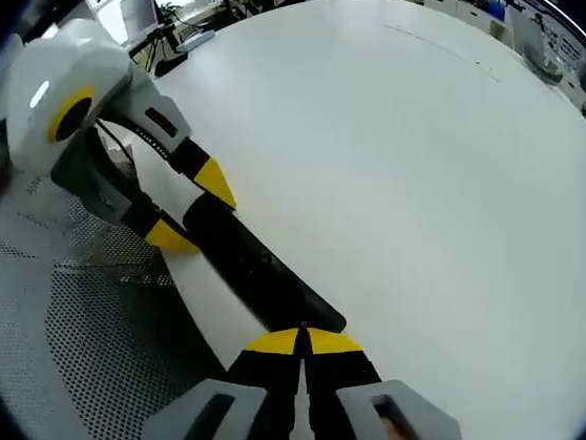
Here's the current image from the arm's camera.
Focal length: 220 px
Figure out whether the spot at pixel (440, 196) or the spot at pixel (277, 71) is nearer the camera. Use a full sentence.
Answer:
Weighing the spot at pixel (277, 71) against the spot at pixel (440, 196) for camera distance, the nearer is the spot at pixel (440, 196).
Distance of the spot at pixel (337, 229) from the lens? Use a full sentence.
Answer:
From where the picture was taken, the spot at pixel (337, 229) is about 0.162 meters away.
Going by depth from the camera, is the spot at pixel (357, 102) the nearer one relative to the spot at pixel (246, 218)?
Answer:
no
Could you tell me how far apart the spot at pixel (337, 284) and the spot at pixel (277, 71) really are? Use a full sentence.
Answer:
The distance of the spot at pixel (337, 284) from the spot at pixel (277, 71) is about 0.293 meters.
Which is closer: the spot at pixel (337, 284), the spot at pixel (299, 334)? Use a full sentence.
Answer:
Weighing the spot at pixel (337, 284) against the spot at pixel (299, 334) for camera distance, the nearer is the spot at pixel (299, 334).
Estimate how far the spot at pixel (246, 218) lies from the spot at pixel (357, 102) in the physical scene. Use a full sentence.
Answer:
The distance separating the spot at pixel (357, 102) and the spot at pixel (246, 218) is roughly 0.173 meters.
Any idea how far the spot at pixel (440, 196) is from the spot at pixel (337, 229)? Use a full sentence.
Answer:
Taking depth into account, the spot at pixel (440, 196) and the spot at pixel (337, 229) are 0.094 meters apart.
